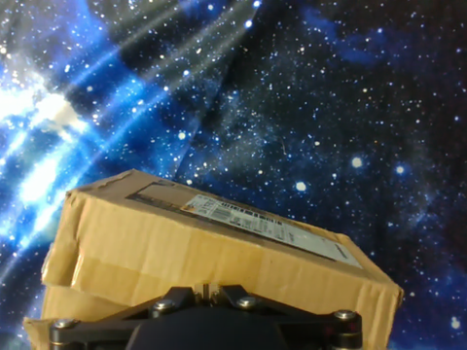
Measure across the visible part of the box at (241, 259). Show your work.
Real span ≈ 21.6 cm
Opposite edges: (46, 258), (370, 260)
Span in the image = sqrt((370 - 46)^2 + (260 - 258)^2) = 324 px
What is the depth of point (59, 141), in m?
0.408
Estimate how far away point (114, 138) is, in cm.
40.1
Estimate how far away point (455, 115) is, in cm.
37.8
